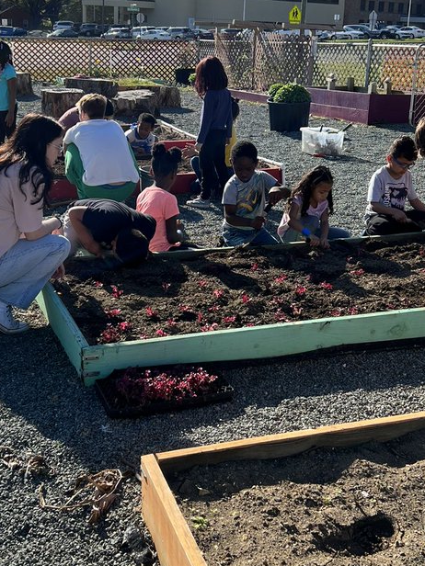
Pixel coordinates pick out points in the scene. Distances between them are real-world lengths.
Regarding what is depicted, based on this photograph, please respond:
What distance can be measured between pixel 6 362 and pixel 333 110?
12771 mm

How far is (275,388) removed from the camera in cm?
420

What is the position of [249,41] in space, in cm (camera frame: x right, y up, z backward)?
(100, 652, -1969)

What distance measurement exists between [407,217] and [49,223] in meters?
3.23

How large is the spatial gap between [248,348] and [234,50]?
1740 centimetres

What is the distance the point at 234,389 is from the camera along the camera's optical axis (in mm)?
4164

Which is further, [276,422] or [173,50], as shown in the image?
[173,50]

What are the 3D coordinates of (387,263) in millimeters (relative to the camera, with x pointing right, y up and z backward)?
(1359, 157, -5753)

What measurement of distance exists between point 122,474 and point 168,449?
31 cm

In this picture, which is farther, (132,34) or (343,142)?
(132,34)

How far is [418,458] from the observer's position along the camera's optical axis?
3.29 m

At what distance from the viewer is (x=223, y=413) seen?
12.8ft

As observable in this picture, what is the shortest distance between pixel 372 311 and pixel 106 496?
7.61ft

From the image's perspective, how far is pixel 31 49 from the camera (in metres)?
23.2

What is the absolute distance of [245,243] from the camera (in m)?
6.00

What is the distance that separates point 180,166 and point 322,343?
5.04 metres

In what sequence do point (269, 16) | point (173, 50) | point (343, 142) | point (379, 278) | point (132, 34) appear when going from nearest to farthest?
point (379, 278) < point (343, 142) < point (173, 50) < point (132, 34) < point (269, 16)

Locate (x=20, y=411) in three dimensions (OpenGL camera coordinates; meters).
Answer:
(-0.99, -0.66, -3.90)

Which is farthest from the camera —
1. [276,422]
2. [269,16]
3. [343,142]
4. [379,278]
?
[269,16]

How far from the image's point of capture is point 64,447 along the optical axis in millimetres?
3586

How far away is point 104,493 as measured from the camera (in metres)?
3.24

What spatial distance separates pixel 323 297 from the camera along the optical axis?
5.03 meters

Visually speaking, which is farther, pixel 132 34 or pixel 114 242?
pixel 132 34
